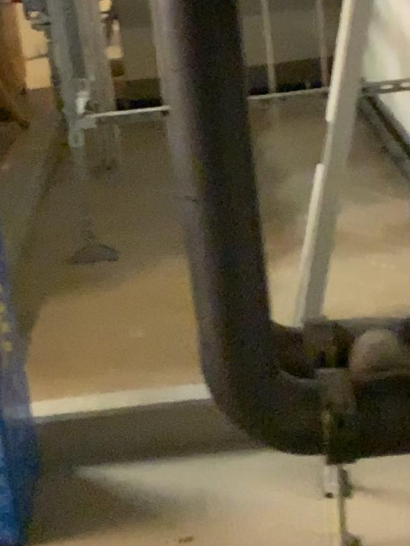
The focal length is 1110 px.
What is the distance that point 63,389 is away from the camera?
3219mm

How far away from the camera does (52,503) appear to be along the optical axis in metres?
2.75

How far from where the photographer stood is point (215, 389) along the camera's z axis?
2281 mm

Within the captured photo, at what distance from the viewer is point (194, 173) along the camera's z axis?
81.6 inches

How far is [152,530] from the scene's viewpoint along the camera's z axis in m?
2.61

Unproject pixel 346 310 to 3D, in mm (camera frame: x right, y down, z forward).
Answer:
(452, 117, 3572)

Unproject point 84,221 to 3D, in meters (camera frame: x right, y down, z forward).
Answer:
(-0.51, -0.22, 4.69)

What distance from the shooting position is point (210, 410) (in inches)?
114

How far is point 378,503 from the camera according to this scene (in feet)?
8.50

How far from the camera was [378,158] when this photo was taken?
4793mm

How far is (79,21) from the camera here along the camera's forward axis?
401 centimetres

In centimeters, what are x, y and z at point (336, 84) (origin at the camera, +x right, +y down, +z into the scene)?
(34, -49, 285)
